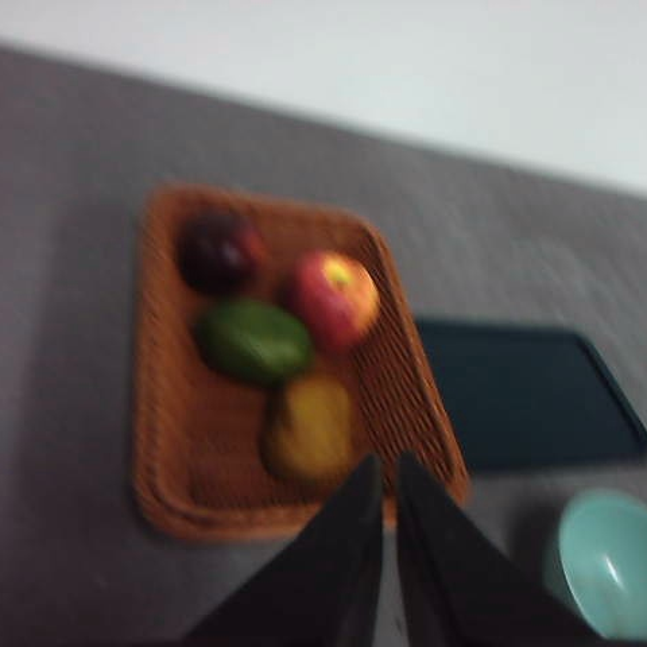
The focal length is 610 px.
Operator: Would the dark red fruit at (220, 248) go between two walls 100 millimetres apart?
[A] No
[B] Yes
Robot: [B] Yes
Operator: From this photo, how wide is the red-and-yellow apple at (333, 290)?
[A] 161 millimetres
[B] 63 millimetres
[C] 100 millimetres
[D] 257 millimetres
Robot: [B] 63 millimetres
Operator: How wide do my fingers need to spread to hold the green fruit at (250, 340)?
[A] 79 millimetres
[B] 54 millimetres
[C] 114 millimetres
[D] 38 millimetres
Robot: [B] 54 millimetres
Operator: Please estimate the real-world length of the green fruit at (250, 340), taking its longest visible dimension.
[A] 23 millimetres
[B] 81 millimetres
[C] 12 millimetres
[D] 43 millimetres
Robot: [B] 81 millimetres
